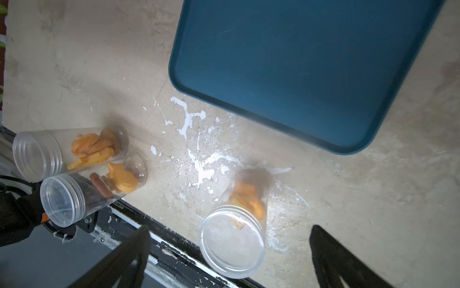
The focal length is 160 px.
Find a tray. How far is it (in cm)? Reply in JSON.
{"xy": [305, 65], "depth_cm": 22.0}
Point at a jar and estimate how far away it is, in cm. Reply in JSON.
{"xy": [77, 192], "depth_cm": 21.0}
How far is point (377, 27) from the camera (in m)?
0.196
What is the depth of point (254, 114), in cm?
24.4
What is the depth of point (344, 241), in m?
0.238
